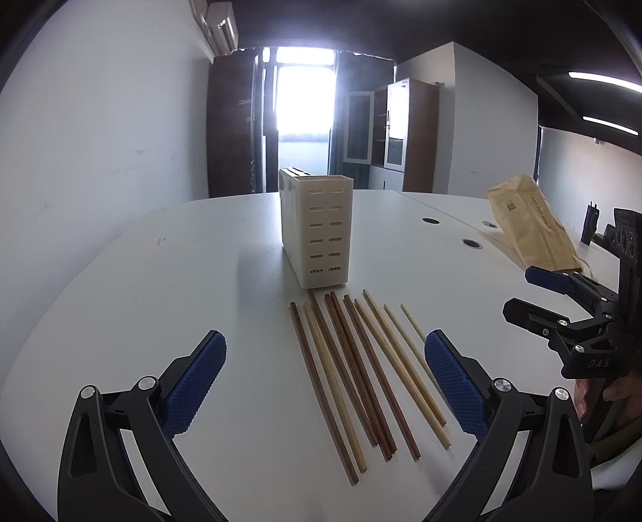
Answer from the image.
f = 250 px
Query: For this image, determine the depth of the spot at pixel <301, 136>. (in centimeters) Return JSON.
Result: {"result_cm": 293.9}
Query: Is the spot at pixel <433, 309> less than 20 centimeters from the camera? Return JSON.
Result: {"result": false}
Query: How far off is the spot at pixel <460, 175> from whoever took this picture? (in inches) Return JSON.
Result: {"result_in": 81.9}
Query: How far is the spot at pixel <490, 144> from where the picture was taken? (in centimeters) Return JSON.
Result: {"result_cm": 196.5}
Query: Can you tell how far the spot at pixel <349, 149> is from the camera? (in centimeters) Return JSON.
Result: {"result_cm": 288.4}
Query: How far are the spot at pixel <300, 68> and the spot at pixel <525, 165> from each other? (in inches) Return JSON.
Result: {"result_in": 124.1}
